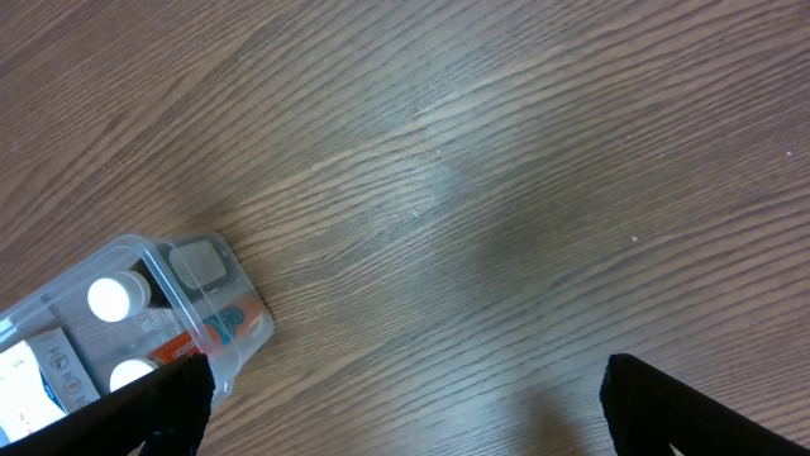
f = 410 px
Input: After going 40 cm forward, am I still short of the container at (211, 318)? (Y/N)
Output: N
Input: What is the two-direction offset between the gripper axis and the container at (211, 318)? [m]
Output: left 0.140 m, down 0.114 m
